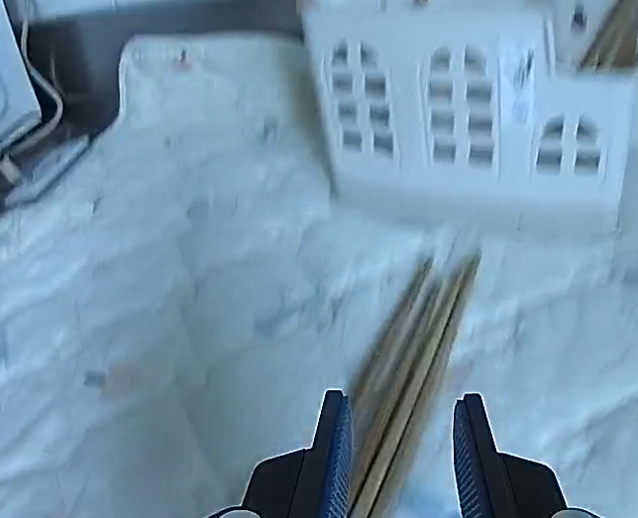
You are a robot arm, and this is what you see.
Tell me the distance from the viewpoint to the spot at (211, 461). roughly 27.3 cm
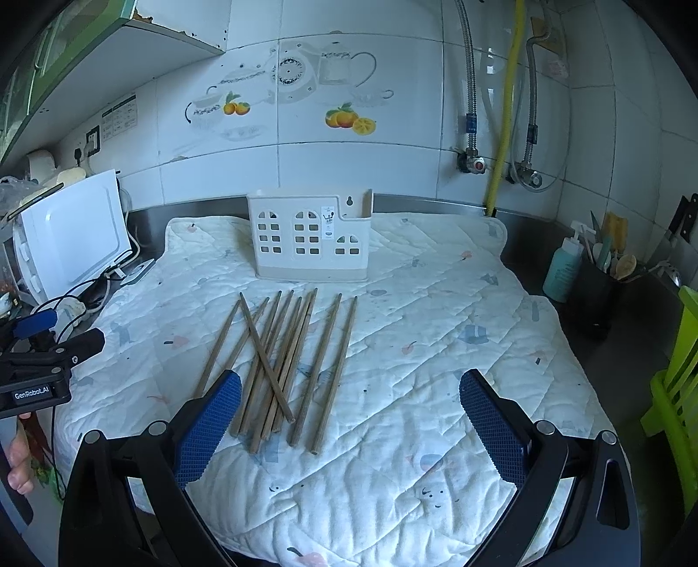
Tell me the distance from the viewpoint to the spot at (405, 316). roughly 35.9 cm
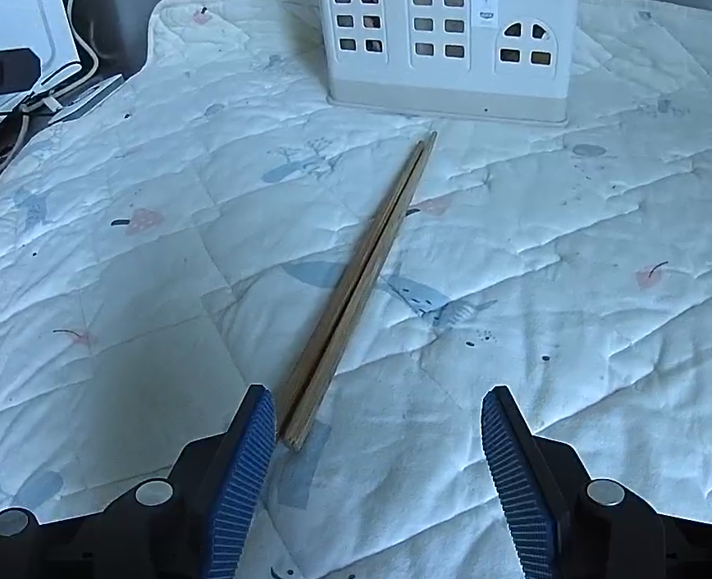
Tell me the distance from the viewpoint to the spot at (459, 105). roughly 35.1 cm
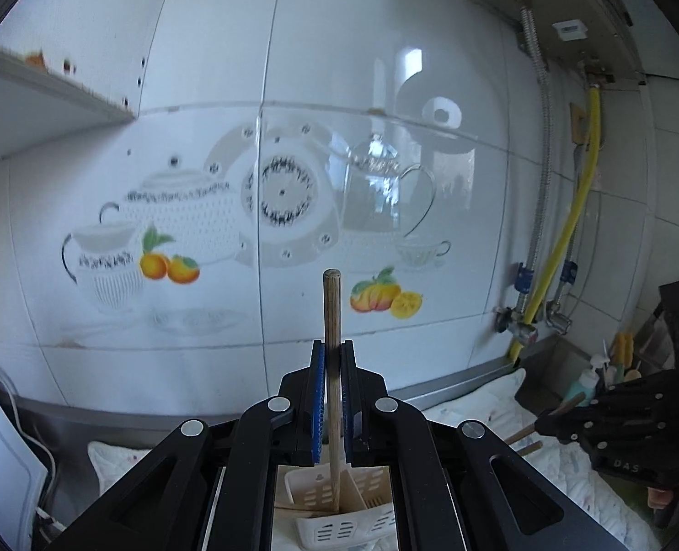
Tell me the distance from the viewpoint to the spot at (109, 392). roughly 25.4 cm
